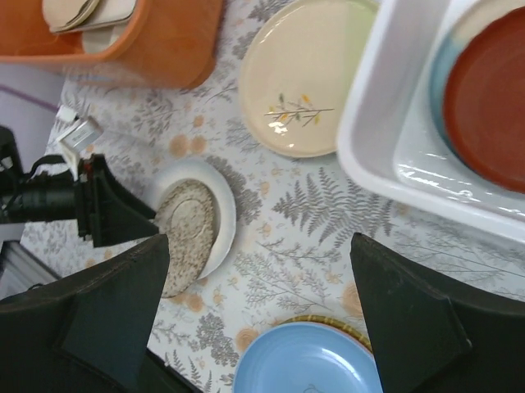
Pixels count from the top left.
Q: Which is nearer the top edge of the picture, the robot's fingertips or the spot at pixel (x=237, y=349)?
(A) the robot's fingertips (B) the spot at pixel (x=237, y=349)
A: (A)
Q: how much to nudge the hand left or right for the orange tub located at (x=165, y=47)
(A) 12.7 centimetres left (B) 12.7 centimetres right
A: (A)
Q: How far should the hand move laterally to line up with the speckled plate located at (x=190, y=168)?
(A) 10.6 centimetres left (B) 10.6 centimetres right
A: (A)
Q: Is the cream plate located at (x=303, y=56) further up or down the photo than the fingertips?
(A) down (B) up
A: (B)
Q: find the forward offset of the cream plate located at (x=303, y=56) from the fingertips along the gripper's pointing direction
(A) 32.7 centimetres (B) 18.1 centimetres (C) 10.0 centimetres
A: (A)
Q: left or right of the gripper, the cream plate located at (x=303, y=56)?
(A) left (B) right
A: (B)
